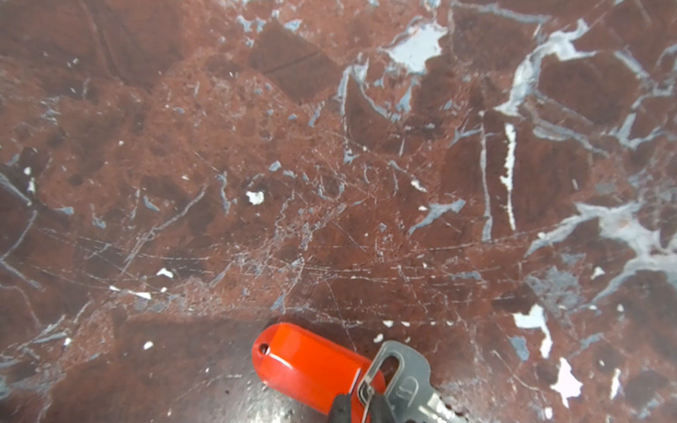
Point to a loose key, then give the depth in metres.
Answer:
(418, 393), 0.101 metres

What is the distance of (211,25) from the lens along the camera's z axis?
12.3 centimetres

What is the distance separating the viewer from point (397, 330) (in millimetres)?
107

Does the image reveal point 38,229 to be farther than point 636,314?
Yes

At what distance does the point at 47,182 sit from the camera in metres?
0.124

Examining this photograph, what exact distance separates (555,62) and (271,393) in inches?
5.98

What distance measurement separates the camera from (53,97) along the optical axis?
12.6 centimetres

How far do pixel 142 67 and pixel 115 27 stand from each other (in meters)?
0.018

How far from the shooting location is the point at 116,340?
11.6 cm

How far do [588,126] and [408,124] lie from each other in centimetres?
6.4

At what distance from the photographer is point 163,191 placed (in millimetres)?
119

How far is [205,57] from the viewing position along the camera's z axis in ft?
0.401

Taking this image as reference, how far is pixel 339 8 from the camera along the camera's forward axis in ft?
0.390

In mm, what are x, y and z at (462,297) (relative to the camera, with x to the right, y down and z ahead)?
(44, 29, 106)

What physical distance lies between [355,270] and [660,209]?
0.361 feet

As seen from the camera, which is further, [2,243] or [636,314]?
[2,243]

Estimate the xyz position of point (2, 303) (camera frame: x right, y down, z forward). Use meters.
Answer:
(-0.126, 0.033, 0.121)

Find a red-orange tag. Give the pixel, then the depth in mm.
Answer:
[309, 367], 101 mm
